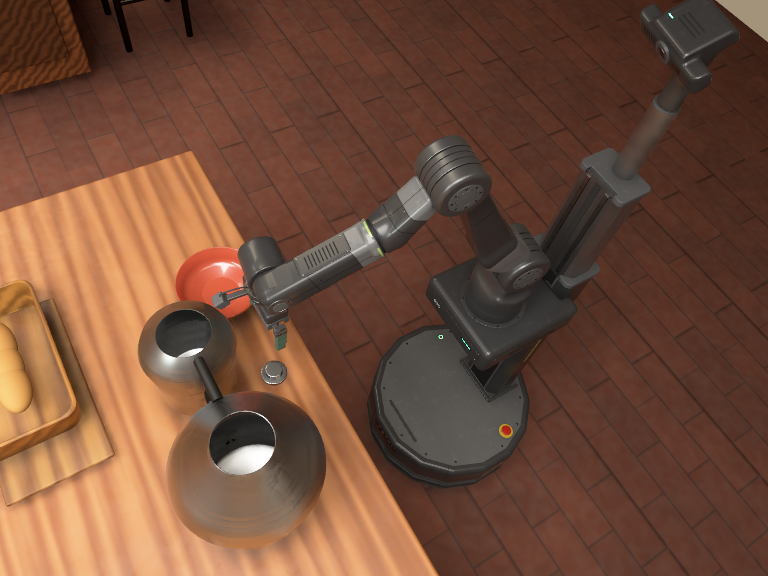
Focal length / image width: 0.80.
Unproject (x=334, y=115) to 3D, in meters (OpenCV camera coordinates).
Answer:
(-0.249, -0.869, 3.134)

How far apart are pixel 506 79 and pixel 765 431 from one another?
2148mm

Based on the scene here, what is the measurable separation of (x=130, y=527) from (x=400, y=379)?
3.721ft

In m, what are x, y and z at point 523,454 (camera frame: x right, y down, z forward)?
(0.522, 0.624, 2.329)

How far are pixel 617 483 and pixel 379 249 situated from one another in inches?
68.37

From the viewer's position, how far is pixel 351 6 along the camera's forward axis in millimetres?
3613

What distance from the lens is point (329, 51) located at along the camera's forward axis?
3.38 m

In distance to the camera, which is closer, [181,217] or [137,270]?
[137,270]

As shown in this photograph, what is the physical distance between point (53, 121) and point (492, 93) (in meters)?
2.19

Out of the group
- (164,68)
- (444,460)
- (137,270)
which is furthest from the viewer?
(164,68)

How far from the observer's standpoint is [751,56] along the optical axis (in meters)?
3.84

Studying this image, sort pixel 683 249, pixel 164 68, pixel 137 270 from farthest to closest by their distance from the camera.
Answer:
pixel 164 68
pixel 683 249
pixel 137 270

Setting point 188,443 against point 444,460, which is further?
point 444,460

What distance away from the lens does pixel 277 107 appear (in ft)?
10.22

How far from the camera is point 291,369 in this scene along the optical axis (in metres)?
1.36

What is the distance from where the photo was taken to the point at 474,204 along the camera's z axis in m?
1.02

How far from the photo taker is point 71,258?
4.725 ft

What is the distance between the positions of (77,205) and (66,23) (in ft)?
5.58

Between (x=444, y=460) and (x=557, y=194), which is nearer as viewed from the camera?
(x=444, y=460)

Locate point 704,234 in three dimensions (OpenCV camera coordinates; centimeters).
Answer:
(155.6, -26.0, 302.0)

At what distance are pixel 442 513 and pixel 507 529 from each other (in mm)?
234

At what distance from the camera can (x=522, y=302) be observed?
1.44m

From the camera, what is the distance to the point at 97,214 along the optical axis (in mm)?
1512
